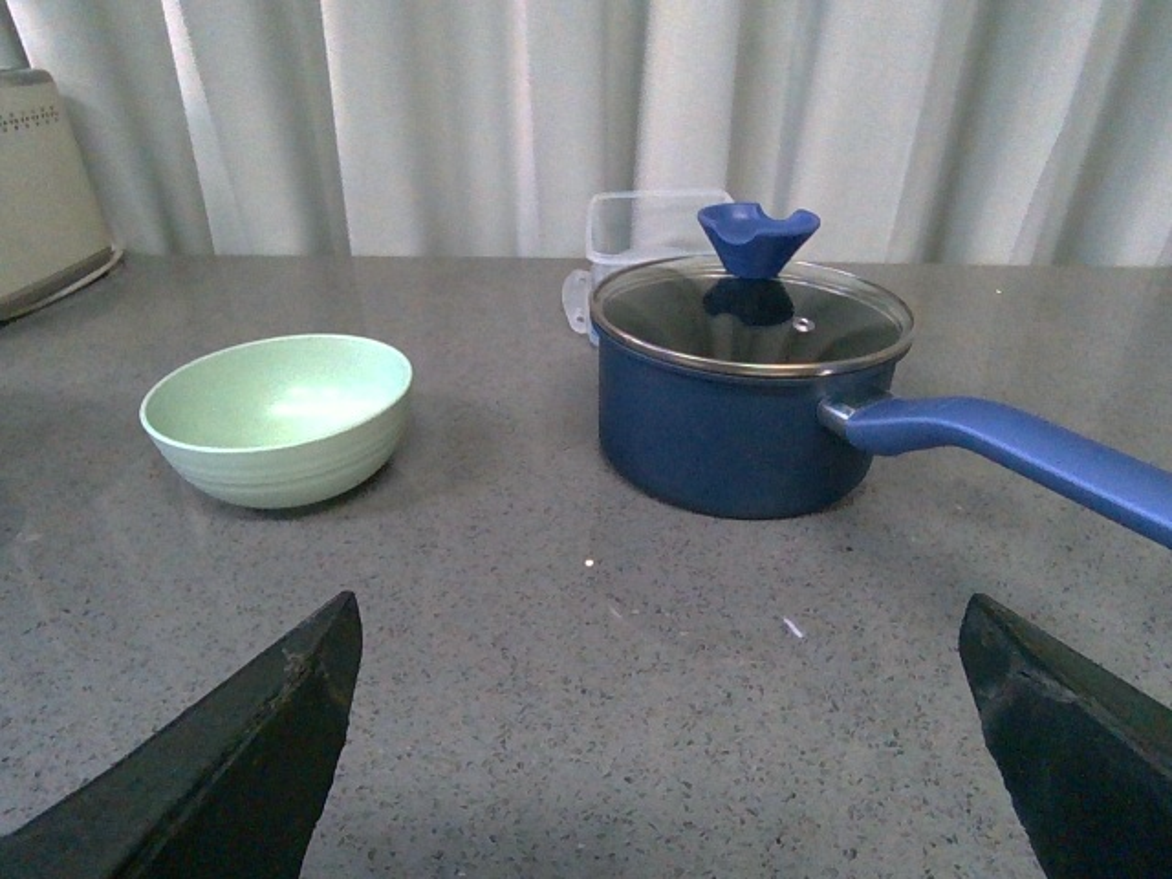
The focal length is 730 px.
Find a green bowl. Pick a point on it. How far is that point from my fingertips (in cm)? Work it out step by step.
Where the fingertips would meet: at (644, 612), depth: about 10.0 cm
Green bowl: at (273, 416), depth: about 43.8 cm
Ahead = object depth - fingertip depth = 43.8 - 10.0 = 33.8 cm
Right of the fingertips: about -19.7 cm
Down from the fingertips: about -4.2 cm
Straight-line distance = sqrt(ahead^2 + right^2 + down^2) = sqrt(33.8^2 + (-19.7)^2 + (-4.2)^2) = 39.3 cm
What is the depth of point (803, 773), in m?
0.25
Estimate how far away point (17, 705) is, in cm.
27.6
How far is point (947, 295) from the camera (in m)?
0.68
